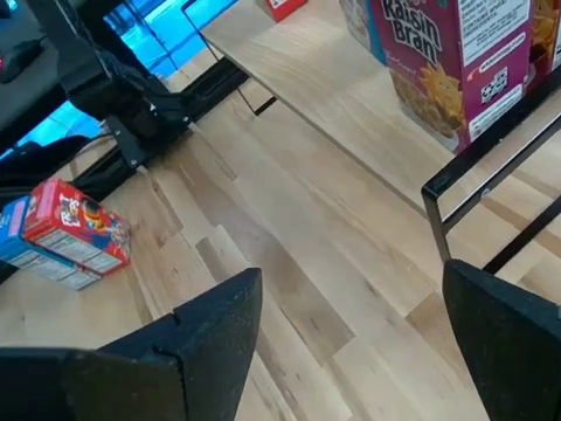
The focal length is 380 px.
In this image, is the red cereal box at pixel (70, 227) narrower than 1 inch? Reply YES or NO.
NO
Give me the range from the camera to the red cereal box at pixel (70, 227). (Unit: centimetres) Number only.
45.0
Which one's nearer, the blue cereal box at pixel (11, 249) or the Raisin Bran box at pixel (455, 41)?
Raisin Bran box
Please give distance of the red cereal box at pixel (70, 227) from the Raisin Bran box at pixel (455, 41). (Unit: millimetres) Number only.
467
